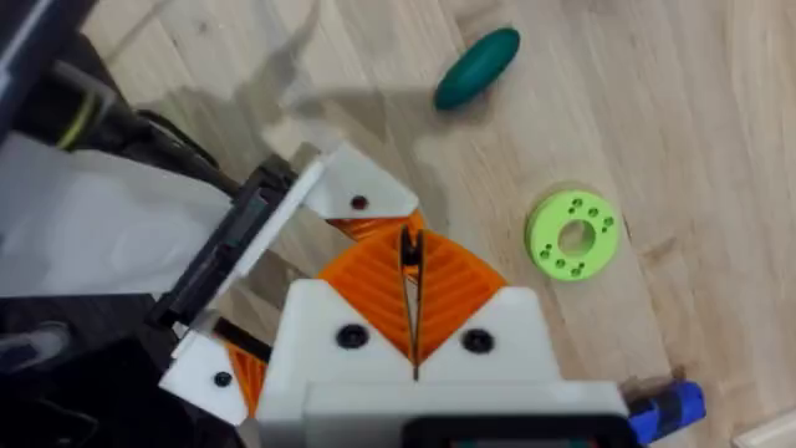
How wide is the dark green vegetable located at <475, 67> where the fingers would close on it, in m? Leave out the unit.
0.035
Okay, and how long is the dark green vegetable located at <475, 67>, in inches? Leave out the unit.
3.6
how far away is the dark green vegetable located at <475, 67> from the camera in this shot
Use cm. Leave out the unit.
38.0
